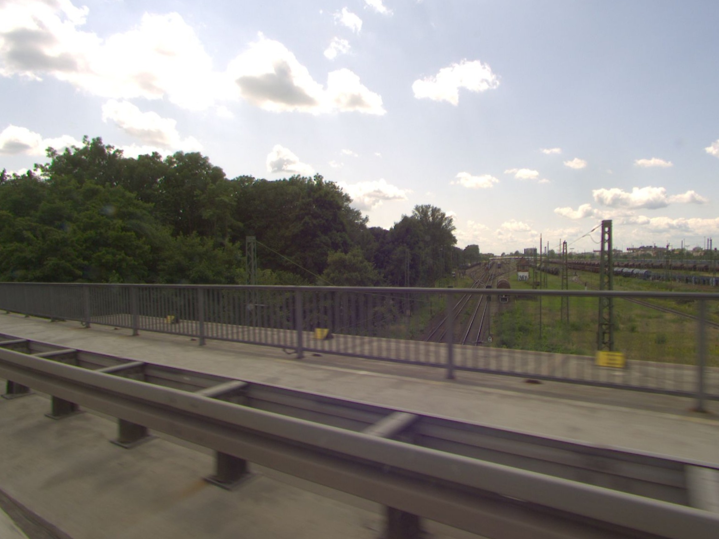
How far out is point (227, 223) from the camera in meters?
60.0

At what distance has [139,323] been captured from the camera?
9329mm

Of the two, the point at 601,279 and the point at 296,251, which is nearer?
the point at 601,279

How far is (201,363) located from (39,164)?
61.6 meters

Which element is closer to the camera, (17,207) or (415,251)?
(17,207)

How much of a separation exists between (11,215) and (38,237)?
337 centimetres

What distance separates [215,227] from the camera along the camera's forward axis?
209 ft

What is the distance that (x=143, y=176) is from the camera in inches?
2327

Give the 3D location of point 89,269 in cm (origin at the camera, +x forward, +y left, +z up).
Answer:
(3848, 2184, 0)

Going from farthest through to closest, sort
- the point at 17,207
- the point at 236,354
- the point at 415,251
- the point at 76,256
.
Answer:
the point at 415,251 > the point at 17,207 > the point at 76,256 > the point at 236,354

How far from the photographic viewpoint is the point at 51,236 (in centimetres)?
3356

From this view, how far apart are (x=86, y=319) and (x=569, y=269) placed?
193 feet

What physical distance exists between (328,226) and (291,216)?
6.19 m

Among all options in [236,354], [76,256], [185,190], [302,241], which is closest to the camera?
[236,354]

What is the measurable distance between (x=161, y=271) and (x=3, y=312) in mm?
29775

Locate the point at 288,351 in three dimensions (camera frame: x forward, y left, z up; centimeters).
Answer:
(702, 108, -122)

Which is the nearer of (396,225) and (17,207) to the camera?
(17,207)

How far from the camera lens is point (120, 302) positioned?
974 centimetres

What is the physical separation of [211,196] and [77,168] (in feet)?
52.3

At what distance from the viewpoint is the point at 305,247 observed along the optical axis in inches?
2557

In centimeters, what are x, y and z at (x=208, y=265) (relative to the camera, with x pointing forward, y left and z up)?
(4632, 1499, 36)

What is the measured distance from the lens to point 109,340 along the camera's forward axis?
29.1 ft

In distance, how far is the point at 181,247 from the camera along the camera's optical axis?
4631cm
